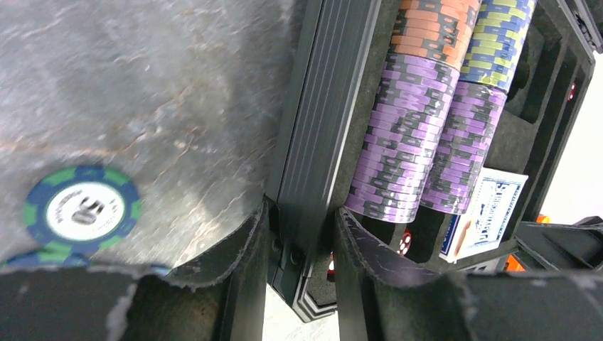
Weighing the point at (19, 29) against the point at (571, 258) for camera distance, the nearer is the point at (19, 29).
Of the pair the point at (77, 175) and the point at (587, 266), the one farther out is the point at (587, 266).
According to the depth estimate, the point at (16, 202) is 11 centimeters from the camera.
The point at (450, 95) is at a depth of 14 centimeters.
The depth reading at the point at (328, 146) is 12 centimeters.
